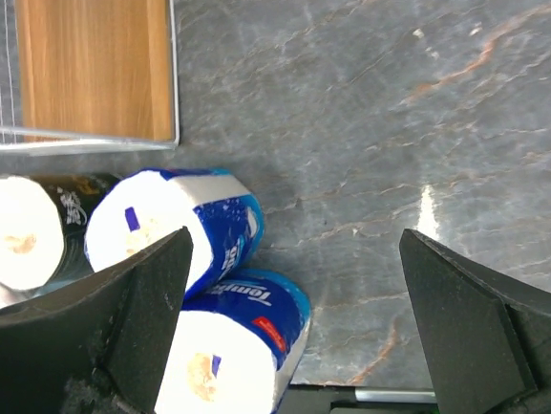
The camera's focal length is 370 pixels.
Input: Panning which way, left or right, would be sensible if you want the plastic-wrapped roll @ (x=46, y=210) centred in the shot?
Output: left
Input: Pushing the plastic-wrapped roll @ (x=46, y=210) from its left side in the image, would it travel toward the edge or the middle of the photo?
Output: the middle
